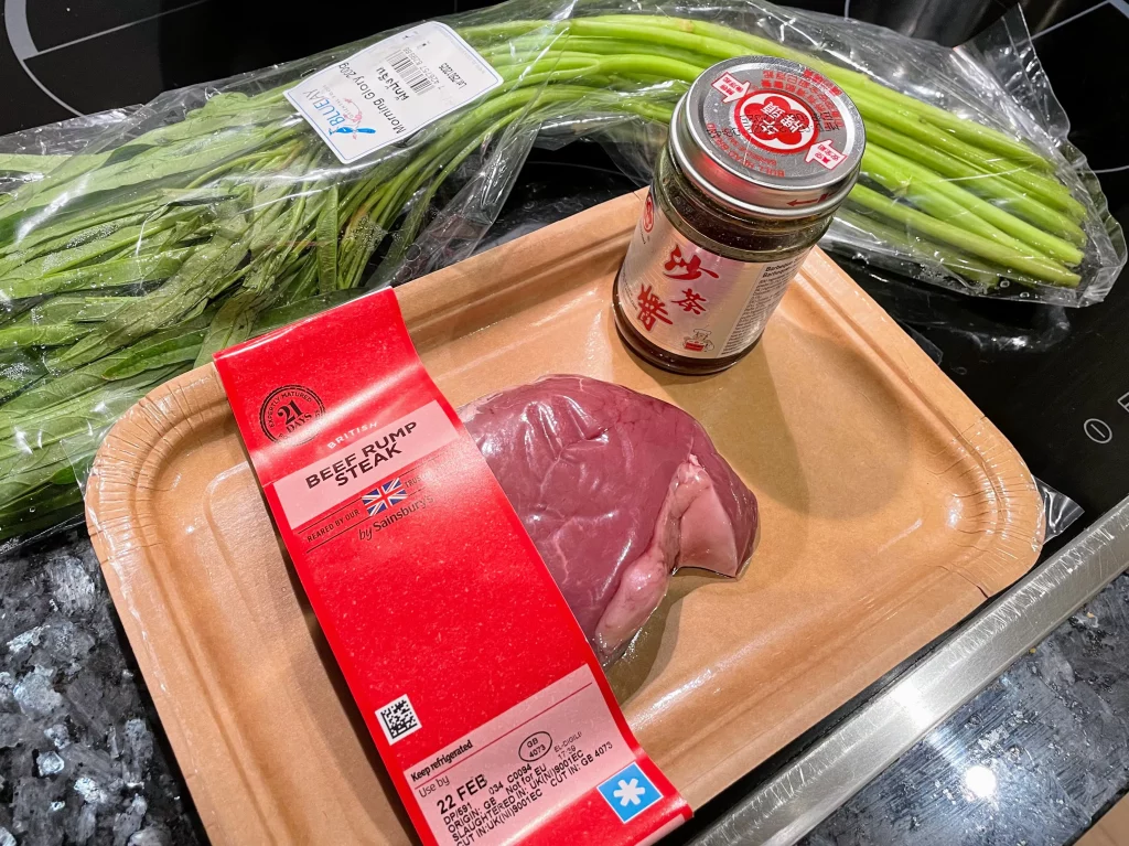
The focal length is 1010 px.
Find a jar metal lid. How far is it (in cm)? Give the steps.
Position in the image: (769, 138)
Opposite edges: (674, 113), (861, 160)
Size in the image = sqrt((861 - 674)**2 + (160 - 113)**2) = 193 px
True size ~ 5.9 cm
Depth = focal length * true size / size in the image = 1010 * 5.9 / 193 = 30.9 cm
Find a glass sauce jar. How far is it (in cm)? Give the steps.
Position in the image: (734, 210)
Opposite edges: (657, 364), (806, 67)
Size in the image = sqrt((806 - 657)**2 + (364 - 67)**2) = 332 px
True size ~ 10.6 cm
Depth = focal length * true size / size in the image = 1010 * 10.6 / 332 = 32.2 cm
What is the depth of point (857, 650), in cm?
33.4
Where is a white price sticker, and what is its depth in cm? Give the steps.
Position in the image: (391, 88)
Opposite edges: (307, 120), (484, 59)
Size in the image = sqrt((484 - 307)**2 + (120 - 59)**2) = 187 px
True size ~ 7.3 cm
Depth = focal length * true size / size in the image = 1010 * 7.3 / 187 = 39.4 cm
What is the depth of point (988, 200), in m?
0.44
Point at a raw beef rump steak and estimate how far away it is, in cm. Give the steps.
Position in the image: (613, 496)
Opposite edges: (494, 394), (735, 575)
Size in the image = sqrt((735 - 494)**2 + (575 - 394)**2) = 301 px
True size ~ 9.6 cm
Depth = focal length * true size / size in the image = 1010 * 9.6 / 301 = 32.2 cm
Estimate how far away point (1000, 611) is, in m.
0.37
